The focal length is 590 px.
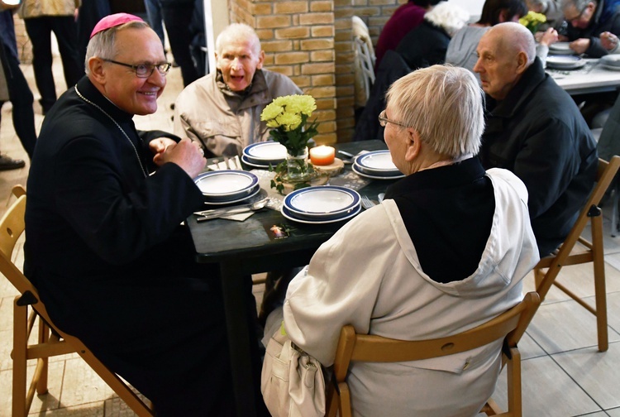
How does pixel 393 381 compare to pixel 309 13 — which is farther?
pixel 309 13

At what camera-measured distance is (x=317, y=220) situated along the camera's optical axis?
1.75 m

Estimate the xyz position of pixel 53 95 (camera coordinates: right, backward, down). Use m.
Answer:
(-2.19, -5.02, -0.96)

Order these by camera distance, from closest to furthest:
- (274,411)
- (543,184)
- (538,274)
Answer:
(274,411) → (543,184) → (538,274)

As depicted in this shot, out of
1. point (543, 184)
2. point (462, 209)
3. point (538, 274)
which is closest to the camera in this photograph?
point (462, 209)

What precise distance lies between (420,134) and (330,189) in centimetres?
61

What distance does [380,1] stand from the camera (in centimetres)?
468

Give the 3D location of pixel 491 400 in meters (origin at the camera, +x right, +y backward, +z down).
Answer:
(0.58, -1.86, 0.61)

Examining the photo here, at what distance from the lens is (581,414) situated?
213cm

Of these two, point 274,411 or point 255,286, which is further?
point 255,286

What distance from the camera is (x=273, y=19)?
3598mm

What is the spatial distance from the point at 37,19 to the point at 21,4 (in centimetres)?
31

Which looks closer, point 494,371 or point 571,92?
point 494,371

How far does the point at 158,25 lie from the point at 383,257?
18.7 feet

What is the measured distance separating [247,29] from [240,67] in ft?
0.66

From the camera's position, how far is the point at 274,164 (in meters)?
2.29

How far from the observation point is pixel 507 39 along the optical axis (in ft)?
7.32

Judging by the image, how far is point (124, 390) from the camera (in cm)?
187

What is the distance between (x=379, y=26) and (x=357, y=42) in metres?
0.75

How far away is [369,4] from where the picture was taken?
4.67m

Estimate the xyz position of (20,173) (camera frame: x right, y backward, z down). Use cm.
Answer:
(-217, -441, -26)

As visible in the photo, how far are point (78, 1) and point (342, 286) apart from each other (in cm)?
406

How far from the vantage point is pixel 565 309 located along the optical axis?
2.72m
